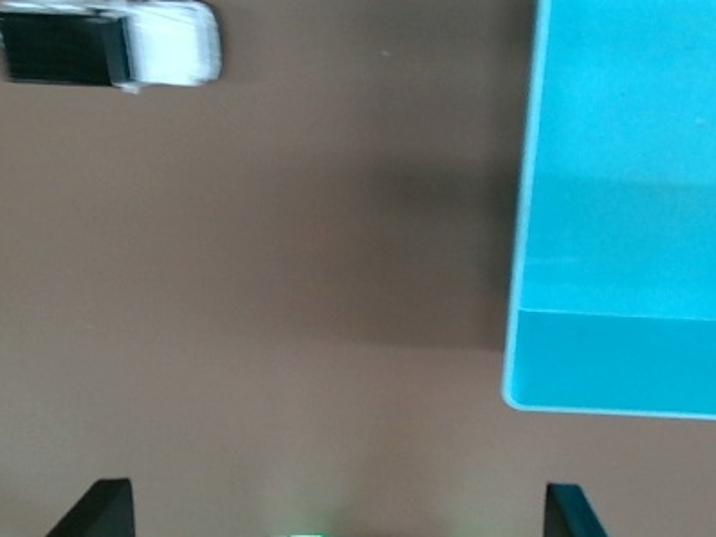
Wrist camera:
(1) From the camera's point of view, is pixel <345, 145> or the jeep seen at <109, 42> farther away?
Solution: I think pixel <345, 145>.
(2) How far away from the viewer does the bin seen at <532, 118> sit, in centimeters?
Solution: About 34.9 centimeters.
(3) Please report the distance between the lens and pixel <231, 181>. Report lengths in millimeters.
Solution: Somewhere near 498 millimeters.
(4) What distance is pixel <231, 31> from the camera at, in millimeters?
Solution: 446 millimeters or so.
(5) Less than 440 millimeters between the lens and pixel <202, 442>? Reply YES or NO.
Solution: NO
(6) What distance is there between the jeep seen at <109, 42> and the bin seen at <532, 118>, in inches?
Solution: It comes to 9.1 inches.
